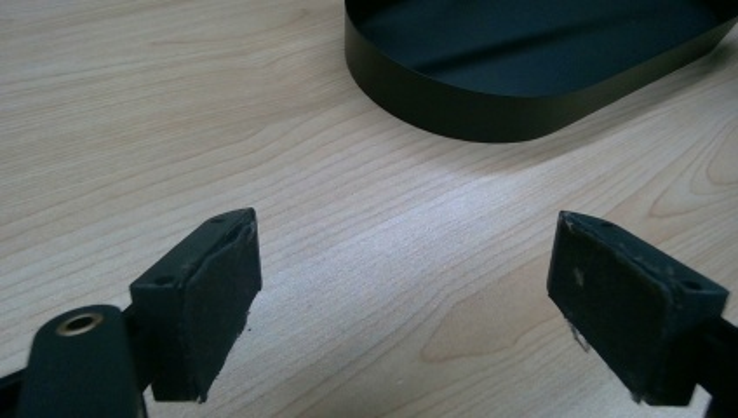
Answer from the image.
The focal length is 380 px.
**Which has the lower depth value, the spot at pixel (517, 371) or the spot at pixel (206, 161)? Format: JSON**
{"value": "spot at pixel (517, 371)"}

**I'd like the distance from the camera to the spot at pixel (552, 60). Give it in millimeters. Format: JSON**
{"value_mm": 233}

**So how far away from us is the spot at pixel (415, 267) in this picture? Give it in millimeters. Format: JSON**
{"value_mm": 151}

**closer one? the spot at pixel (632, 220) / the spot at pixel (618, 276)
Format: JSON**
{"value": "spot at pixel (618, 276)"}

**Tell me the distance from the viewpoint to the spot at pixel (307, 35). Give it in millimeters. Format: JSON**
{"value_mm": 236}

